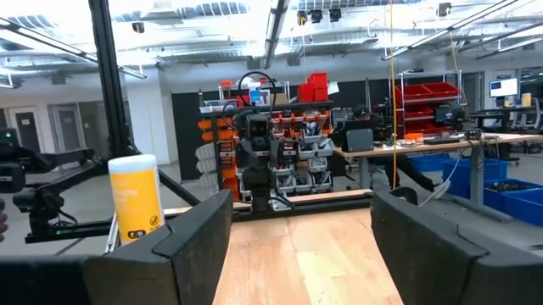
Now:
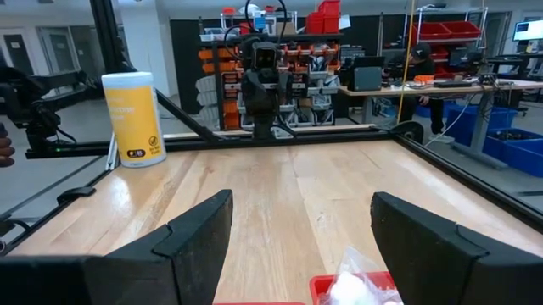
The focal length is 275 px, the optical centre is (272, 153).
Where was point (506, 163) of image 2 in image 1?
[511, 215]
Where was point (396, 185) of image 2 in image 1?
hidden
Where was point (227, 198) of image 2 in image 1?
on the gripper
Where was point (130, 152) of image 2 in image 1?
[130, 233]
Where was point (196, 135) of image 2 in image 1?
hidden
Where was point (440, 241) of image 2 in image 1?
on the gripper
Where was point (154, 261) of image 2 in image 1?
on the gripper
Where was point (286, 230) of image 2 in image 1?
out of view
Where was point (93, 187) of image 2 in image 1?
hidden
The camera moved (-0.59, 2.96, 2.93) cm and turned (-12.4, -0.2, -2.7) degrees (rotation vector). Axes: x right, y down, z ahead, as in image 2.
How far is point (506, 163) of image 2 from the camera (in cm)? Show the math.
In image 1: (511, 215)
Lens distortion: small
With the camera's turn undone = (511, 215) rotated by (12.4, 0.2, 2.7) degrees = (504, 165)
Parallax in x = 504 - 506 = -2 px, too small to triangulate
Estimated depth ≈ 242.0 cm
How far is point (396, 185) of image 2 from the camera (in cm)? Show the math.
In image 1: hidden, so can't triangulate
Estimated depth ≈ 46.8 cm
